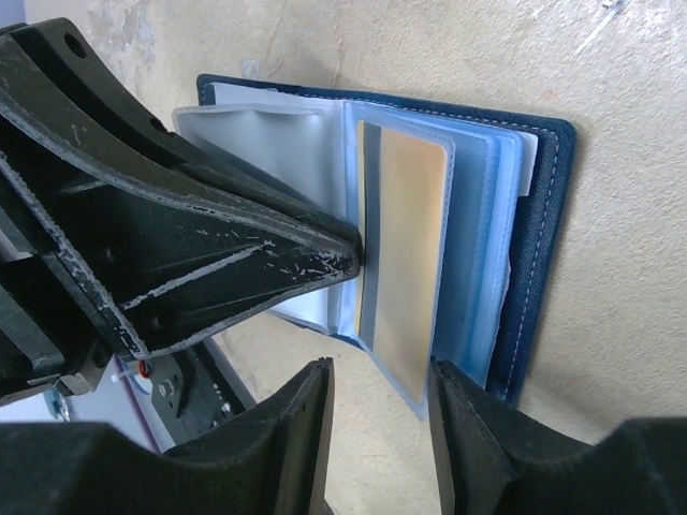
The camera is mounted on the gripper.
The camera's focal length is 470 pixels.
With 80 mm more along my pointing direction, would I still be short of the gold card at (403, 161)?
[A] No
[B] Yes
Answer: A
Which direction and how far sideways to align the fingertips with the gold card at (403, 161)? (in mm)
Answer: Right 8 mm
